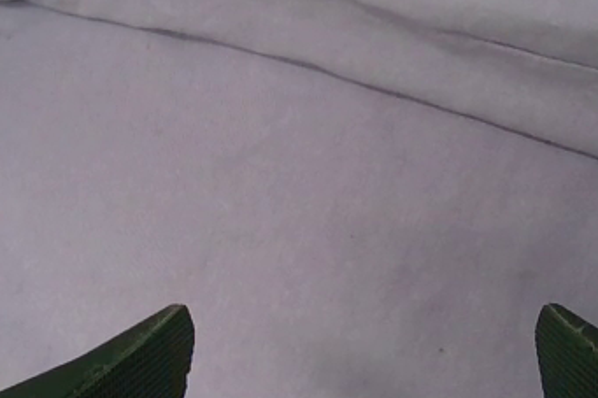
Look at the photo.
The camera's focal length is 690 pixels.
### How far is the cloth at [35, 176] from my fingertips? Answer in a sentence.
Measured from the fingertips, the cloth at [35, 176] is 18.6 cm away.

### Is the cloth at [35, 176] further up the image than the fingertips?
Yes.

